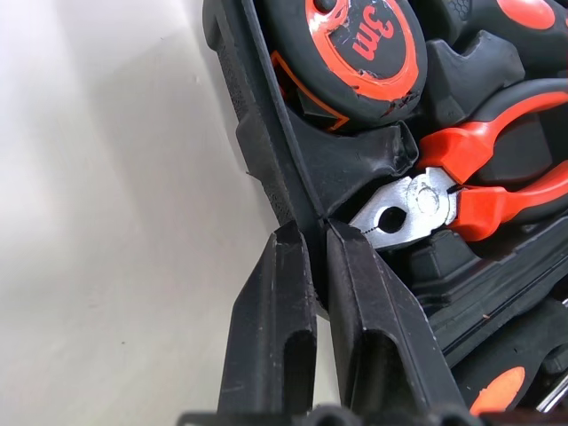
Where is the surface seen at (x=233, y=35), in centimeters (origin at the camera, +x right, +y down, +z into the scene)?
(-1.2, -4.4, 8.6)

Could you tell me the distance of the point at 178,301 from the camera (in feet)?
0.37

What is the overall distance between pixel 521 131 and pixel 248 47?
0.10m

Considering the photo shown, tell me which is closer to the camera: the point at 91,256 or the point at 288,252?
the point at 288,252

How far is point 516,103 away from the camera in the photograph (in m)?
0.12

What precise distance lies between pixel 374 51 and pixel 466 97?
0.04 meters

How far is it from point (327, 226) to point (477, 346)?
0.292 feet

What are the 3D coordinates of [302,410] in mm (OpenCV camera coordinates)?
(3, 36, 65)

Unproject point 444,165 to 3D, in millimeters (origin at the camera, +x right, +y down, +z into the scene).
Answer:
(50, -16, 111)

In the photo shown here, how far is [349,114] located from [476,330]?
86 millimetres

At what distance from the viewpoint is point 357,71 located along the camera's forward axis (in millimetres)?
94

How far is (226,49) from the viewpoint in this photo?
9.0cm

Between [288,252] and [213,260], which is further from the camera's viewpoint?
[213,260]

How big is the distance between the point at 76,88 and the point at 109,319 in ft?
0.23

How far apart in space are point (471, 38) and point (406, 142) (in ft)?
0.15

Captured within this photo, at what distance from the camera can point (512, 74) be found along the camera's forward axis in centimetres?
12.0

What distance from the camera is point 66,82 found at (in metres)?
0.10

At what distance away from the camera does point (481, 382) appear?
0.422ft

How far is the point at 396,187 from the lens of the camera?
0.11 m

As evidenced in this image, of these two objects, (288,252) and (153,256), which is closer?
(288,252)

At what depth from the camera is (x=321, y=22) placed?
0.09m
